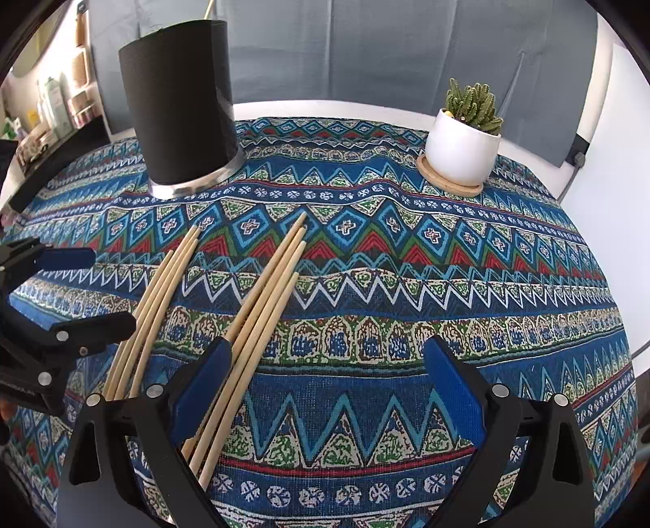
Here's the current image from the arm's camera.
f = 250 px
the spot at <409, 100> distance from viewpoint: 36.6 centimeters.
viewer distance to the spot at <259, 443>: 9.4 centimeters.
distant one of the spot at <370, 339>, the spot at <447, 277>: The spot at <447, 277>.
